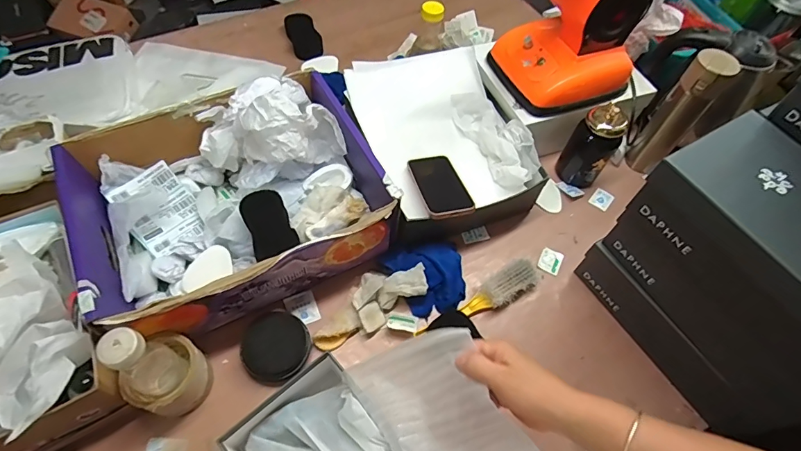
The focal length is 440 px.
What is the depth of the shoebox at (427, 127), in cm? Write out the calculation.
Edges: (416, 56), (475, 227)
Physical size ≈ 32.0 cm
Apparent size = √((475 − 416)² + (227 − 56)²) = 181 px
Distance from the camera = focal length × physical size / apparent size = 440 × 32.0 / 181 = 77.8 cm
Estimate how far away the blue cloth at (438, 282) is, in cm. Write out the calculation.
Edges: (379, 265), (462, 266)
Physical size ≈ 12.9 cm
Apparent size = √((462 − 379)² + (266 − 265)²) = 83 px
Distance from the camera = focal length × physical size / apparent size = 440 × 12.9 / 83 = 68.4 cm
